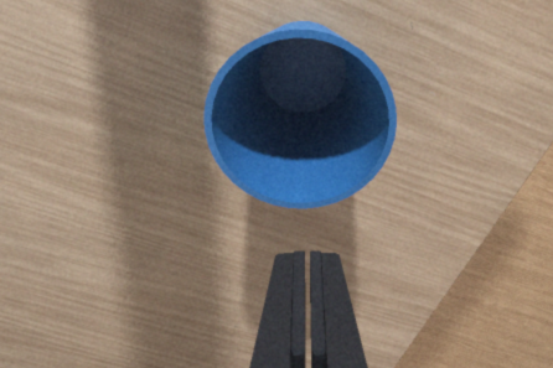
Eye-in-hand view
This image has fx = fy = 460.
Operator: Quick one: lateral offset from the jaws to the cup?
Robot: 0.3 cm left
Operator: Relative to my fingertips, how far to the side is the spot at pixel (130, 136)?
Robot: 10.4 cm left
Operator: Measure the gap from the fingertips to the spot at pixel (76, 202).
Robot: 25.8 cm
Operator: Would moving the gripper 40 cm in its pointing direction leave it still before the cup? Return a boolean.
Robot: false
